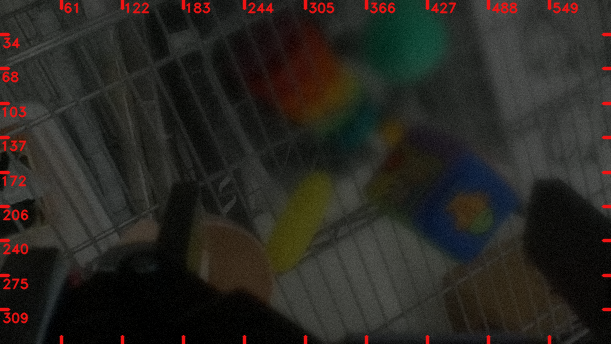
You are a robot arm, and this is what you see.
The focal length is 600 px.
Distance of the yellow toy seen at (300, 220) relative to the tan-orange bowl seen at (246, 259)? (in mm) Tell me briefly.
It's about 56 mm.
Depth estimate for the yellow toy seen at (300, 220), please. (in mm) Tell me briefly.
The yellow toy seen at (300, 220) sits about 499 mm away.
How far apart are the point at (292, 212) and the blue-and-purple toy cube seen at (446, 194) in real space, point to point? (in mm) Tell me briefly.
My estimate is 124 mm.
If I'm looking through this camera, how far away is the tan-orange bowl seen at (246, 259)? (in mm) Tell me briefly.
476 mm or so.
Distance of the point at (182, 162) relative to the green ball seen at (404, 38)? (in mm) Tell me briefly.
Close to 619 mm.
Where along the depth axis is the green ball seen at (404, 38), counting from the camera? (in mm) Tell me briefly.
I'd say 485 mm.
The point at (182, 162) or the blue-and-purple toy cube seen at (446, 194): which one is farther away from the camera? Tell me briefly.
The point at (182, 162) is the farther one.
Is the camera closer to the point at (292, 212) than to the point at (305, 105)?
Yes.
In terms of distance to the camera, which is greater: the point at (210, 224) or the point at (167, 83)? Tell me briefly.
The point at (167, 83) is the more distant one.
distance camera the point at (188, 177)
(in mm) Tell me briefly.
I'd say 1025 mm.
